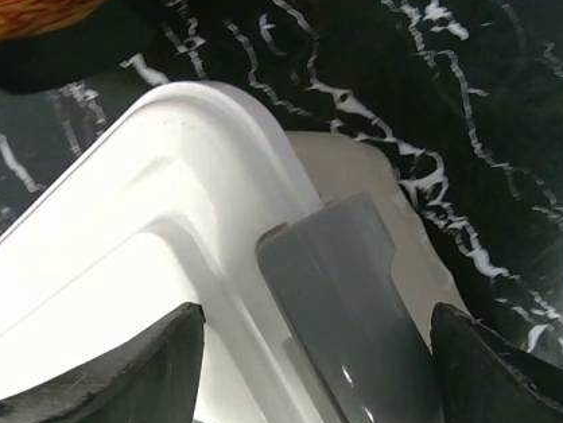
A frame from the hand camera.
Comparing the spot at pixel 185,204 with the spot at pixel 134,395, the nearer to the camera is the spot at pixel 134,395.
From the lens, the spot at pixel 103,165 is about 16.4 centimeters away.
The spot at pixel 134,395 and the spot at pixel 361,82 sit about 24.8 centimeters from each other.
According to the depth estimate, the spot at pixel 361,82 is 30.5 centimeters from the camera.
